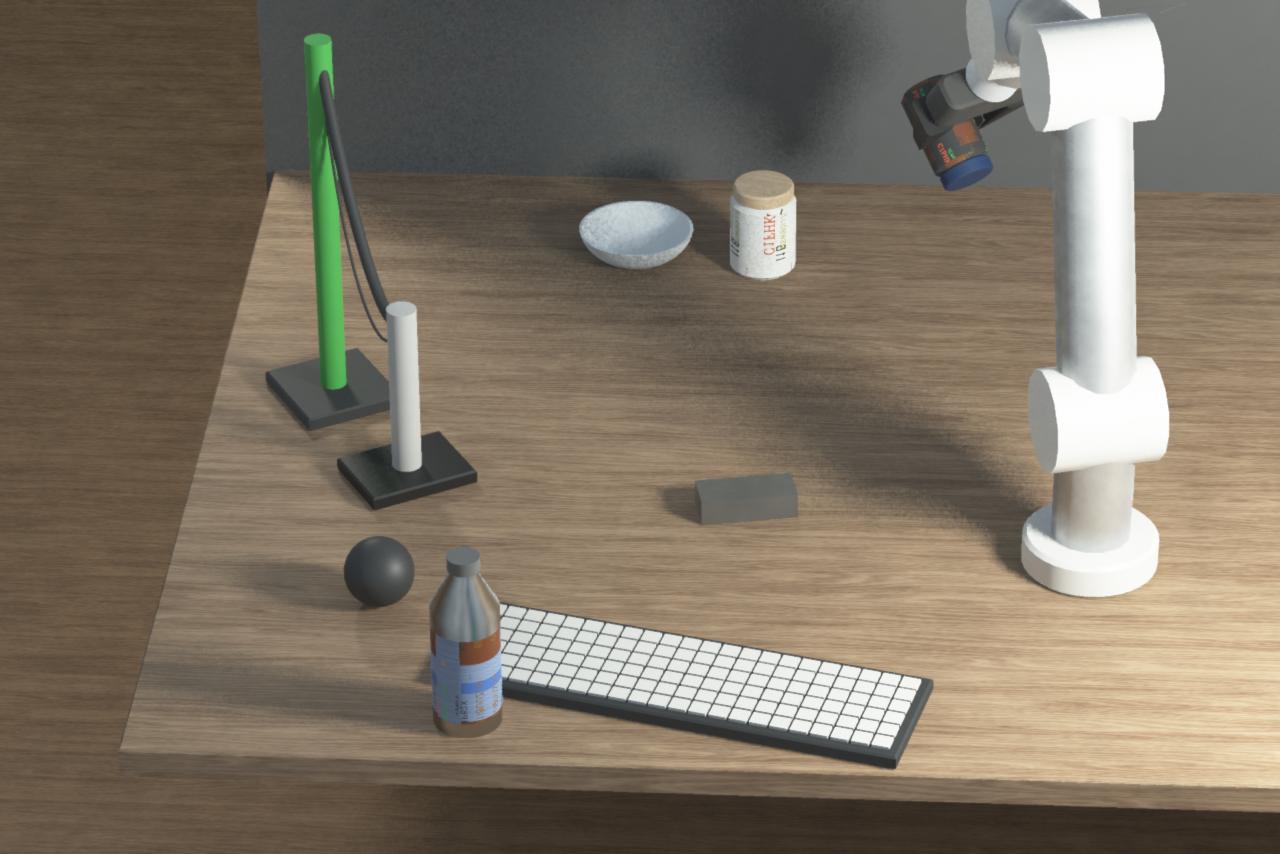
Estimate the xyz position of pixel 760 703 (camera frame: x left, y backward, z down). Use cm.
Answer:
(-10.9, -403.6, 24.9)

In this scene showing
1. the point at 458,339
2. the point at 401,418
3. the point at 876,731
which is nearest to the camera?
the point at 876,731

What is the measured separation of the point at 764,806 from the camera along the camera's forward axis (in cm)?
510.7

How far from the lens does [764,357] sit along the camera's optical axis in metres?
4.591

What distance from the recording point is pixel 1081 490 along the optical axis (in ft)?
13.711

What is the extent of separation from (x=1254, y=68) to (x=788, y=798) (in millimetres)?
997

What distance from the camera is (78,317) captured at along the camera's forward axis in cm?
606.1

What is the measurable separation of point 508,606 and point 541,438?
322 millimetres

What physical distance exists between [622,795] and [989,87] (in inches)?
43.38

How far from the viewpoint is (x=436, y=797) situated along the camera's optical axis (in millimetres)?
5124

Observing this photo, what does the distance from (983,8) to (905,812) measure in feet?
3.801

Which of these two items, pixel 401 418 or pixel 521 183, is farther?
pixel 521 183

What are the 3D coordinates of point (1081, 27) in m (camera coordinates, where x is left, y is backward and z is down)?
(-0.399, -4.037, -0.361)

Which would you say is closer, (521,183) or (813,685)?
(813,685)

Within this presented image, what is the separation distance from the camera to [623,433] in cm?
446.5

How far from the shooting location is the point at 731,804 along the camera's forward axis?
16.765ft

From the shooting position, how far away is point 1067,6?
13.786 feet
